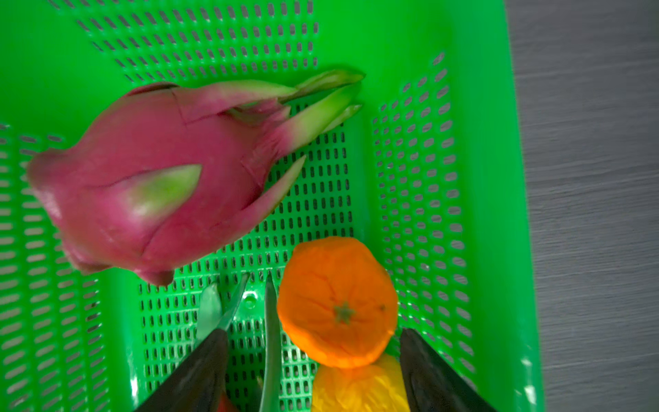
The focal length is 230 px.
point (249, 22) distance from viewpoint: 0.132 m
closer one (point (442, 369), point (45, 190)): point (442, 369)
camera depth of point (295, 54): 0.154 m
nearest pick (point (363, 57), point (384, 345)): point (384, 345)
depth of point (357, 231): 0.180 m
direct distance point (295, 54)–point (384, 345): 0.172 m
